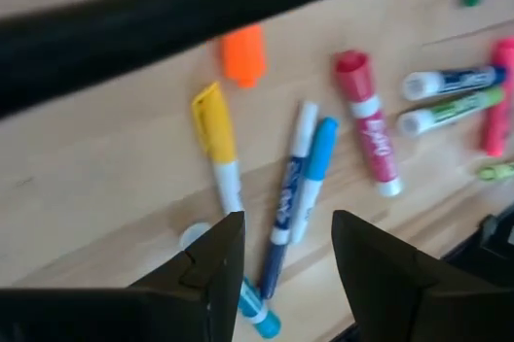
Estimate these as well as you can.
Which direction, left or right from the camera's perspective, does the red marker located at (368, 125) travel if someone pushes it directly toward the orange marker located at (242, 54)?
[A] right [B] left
B
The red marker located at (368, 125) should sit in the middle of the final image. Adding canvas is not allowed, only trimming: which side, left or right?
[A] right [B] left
B
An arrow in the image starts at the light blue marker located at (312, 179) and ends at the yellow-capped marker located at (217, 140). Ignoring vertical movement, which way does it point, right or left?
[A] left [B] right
A
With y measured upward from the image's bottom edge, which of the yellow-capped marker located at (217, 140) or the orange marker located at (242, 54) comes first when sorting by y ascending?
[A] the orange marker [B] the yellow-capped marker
B
